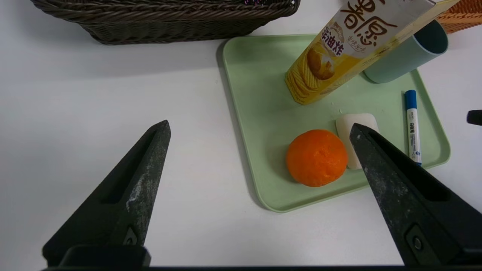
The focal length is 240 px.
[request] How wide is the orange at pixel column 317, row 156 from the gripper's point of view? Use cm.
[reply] 7.3
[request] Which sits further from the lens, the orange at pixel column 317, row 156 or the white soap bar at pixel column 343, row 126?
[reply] white soap bar
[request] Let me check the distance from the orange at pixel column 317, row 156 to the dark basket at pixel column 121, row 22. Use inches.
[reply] 10.2
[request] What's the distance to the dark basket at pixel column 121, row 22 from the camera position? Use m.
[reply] 0.249
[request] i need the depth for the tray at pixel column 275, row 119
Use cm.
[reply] 36.2
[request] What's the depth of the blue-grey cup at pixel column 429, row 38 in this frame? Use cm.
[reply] 38.0
